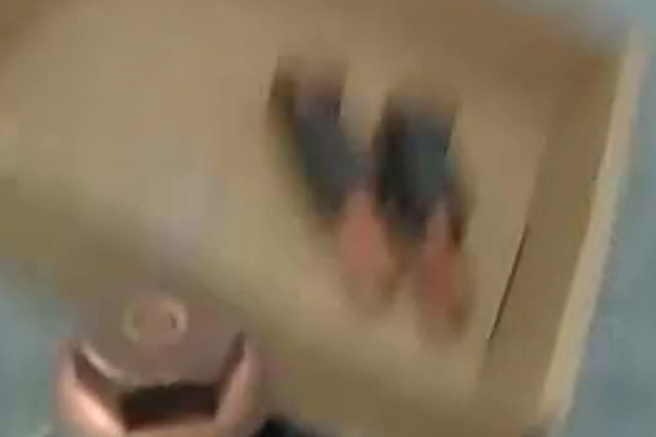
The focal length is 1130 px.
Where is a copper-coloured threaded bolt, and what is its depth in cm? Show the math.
Location: (162, 385)
Edge pixels: (56, 382), (263, 382)
Size in the image = 263 - 56 = 207 px
True size: about 2.1 cm
Depth = focal length * true size / size in the image = 1130 * 2.1 / 207 = 11.5 cm
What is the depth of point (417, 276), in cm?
25.2
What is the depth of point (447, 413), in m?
0.208
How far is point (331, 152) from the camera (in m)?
0.266
